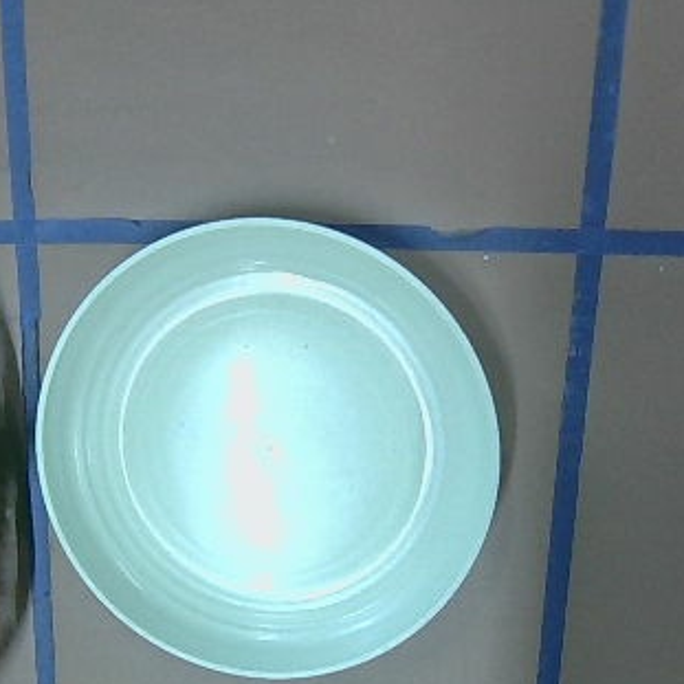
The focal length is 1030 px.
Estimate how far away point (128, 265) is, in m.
0.418
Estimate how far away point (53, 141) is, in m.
0.436
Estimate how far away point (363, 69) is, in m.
0.408
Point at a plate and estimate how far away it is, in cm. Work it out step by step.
Location: (265, 438)
Edge pixels: (58, 343), (475, 552)
Apparent size = sqrt((475 - 58)^2 + (552 - 343)^2) = 466 px
Physical size ≈ 19.6 cm
Depth = focal length * physical size / apparent size = 1030 * 19.6 / 466 = 43.3 cm
